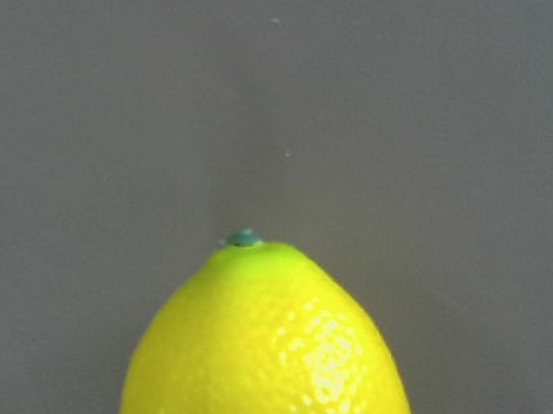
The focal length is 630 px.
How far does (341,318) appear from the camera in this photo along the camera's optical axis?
0.130m

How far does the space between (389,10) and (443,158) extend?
0.041m

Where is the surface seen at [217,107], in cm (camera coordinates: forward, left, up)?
(16.2, 1.5, 2.6)

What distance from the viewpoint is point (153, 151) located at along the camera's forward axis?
16.3 cm

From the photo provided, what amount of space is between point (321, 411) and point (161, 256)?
0.225 ft

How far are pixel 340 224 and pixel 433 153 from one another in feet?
0.100

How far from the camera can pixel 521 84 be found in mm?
163

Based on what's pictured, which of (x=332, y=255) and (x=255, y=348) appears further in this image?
(x=332, y=255)

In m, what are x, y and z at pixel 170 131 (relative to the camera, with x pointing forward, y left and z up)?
(0.162, 0.028, 0.020)

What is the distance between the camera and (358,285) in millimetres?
172

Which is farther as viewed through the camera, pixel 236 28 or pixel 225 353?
pixel 236 28

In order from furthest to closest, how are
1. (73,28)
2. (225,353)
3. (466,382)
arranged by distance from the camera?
(466,382), (73,28), (225,353)

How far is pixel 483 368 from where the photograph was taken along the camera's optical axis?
177 millimetres

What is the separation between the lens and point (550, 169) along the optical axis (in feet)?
0.549

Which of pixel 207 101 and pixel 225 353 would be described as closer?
pixel 225 353

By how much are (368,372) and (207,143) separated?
7.1cm

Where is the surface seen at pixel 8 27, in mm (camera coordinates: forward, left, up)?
(156, 69, 46)

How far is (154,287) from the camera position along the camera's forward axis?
170 mm

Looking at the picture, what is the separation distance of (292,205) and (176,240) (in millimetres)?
32

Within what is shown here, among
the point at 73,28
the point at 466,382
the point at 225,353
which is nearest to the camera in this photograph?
the point at 225,353

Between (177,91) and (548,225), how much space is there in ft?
0.341

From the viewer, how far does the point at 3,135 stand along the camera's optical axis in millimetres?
161

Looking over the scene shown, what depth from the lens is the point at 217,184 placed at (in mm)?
165
